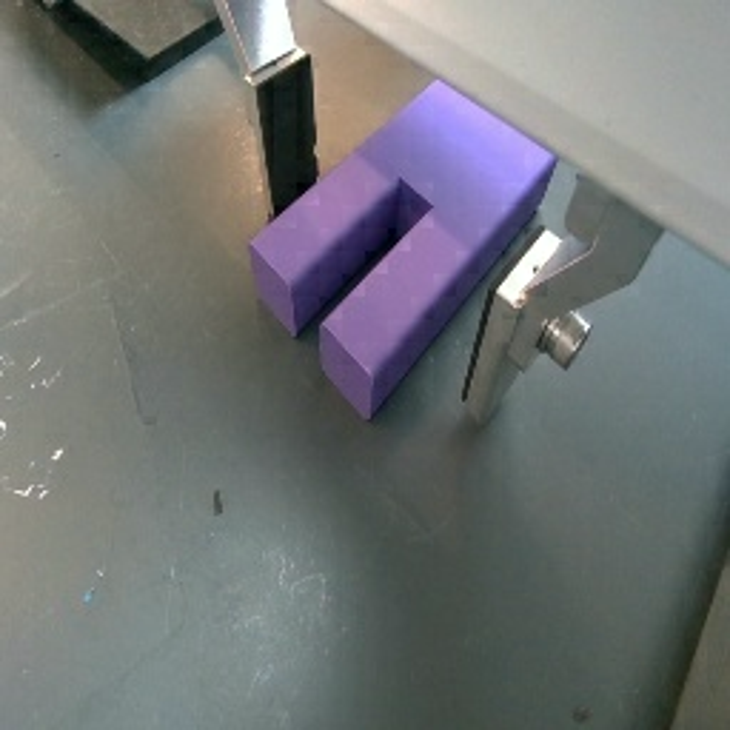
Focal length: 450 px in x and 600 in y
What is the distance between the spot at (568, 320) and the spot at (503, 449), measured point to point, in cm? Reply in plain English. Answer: Between the spot at (568, 320) and the spot at (503, 449), the distance is 3.9 centimeters.
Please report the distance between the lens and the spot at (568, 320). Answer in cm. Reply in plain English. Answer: From where the picture was taken, the spot at (568, 320) is about 10.7 centimeters away.
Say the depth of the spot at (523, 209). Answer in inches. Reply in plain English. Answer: The spot at (523, 209) is at a depth of 6.1 inches.
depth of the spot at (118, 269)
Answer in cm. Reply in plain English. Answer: Seen from the camera, the spot at (118, 269) lies at a depth of 15.6 centimeters.
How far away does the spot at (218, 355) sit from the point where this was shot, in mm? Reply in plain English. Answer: The distance from the camera to the spot at (218, 355) is 143 millimeters.
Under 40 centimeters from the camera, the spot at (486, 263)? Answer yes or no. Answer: yes
